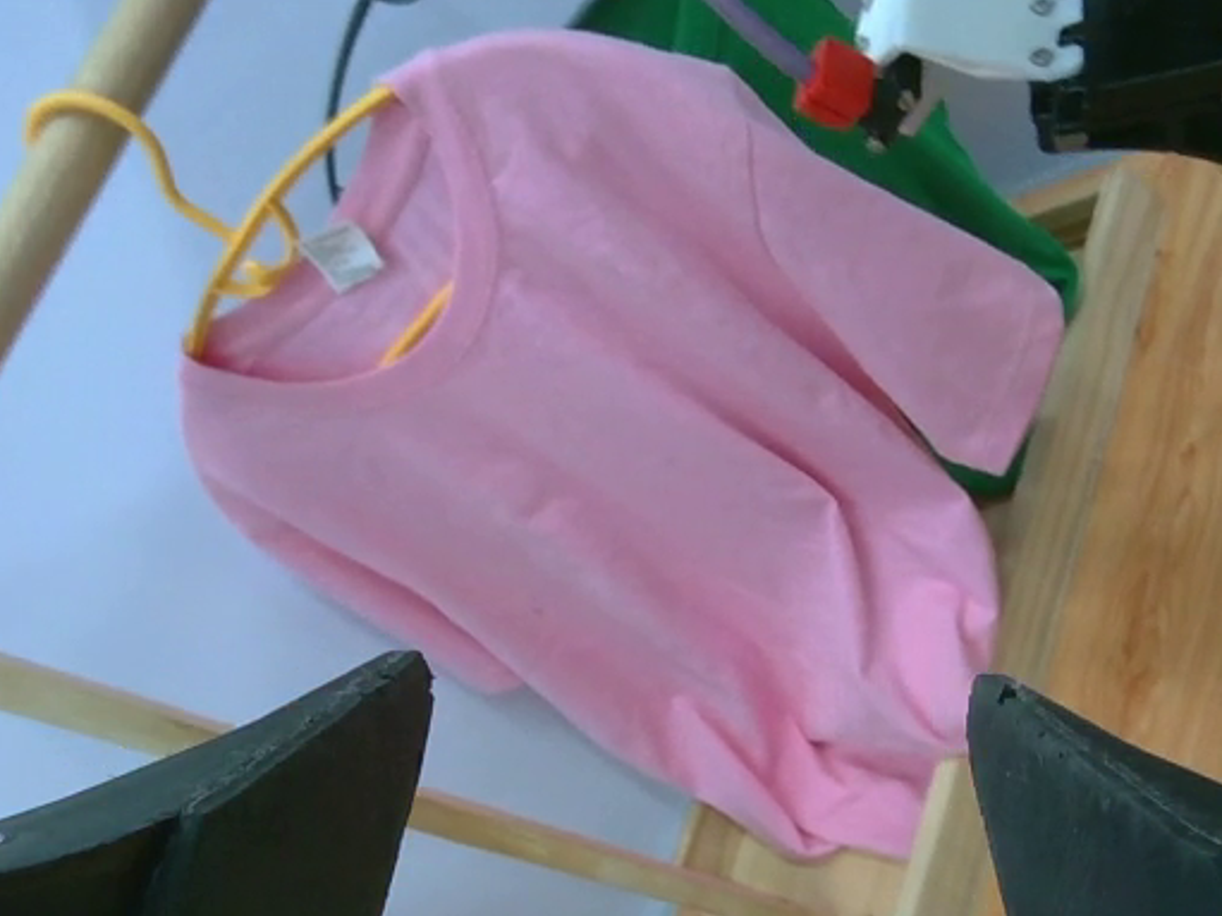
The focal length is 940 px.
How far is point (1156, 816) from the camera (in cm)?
8.8
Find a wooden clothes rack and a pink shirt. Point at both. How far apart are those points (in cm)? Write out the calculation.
Wooden clothes rack: pixel (790, 910), depth ≈ 59.9 cm
Pink shirt: pixel (637, 491), depth ≈ 54.6 cm
Difference across the image ≈ 28.1 cm
Depth difference = 59.9 - 54.6 = 5.3 cm
Total distance = √(difference across the image² + depth difference²) = √(28.1² + 5.3²) = 28.6 cm
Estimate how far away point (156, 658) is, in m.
0.599
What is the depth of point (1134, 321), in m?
0.634
